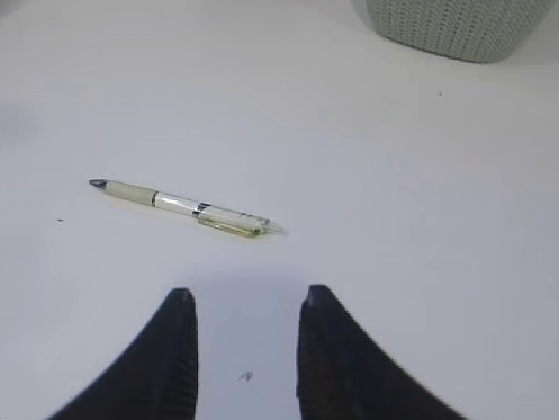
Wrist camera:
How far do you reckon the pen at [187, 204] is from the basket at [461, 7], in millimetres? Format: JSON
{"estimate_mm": 241}
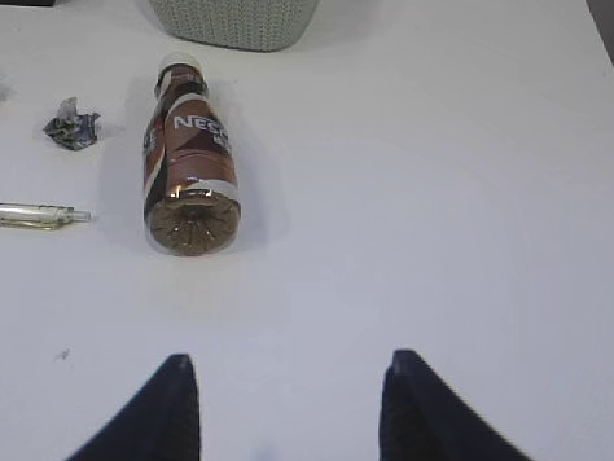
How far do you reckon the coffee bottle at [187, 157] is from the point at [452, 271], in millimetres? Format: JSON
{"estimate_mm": 182}
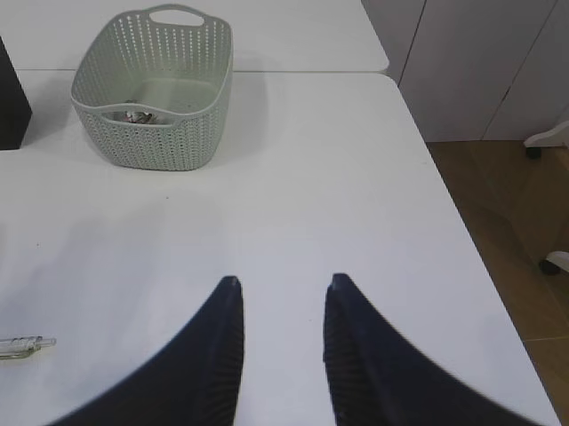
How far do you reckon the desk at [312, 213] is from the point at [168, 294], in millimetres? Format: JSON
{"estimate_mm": 169}
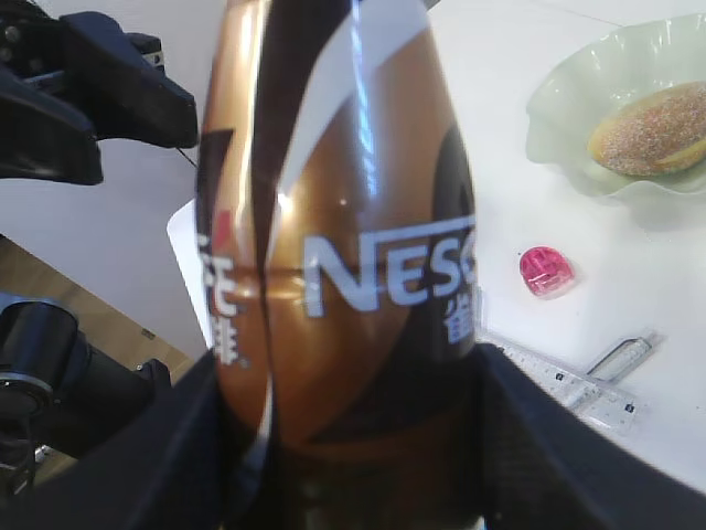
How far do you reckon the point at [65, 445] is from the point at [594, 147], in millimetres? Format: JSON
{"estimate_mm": 565}
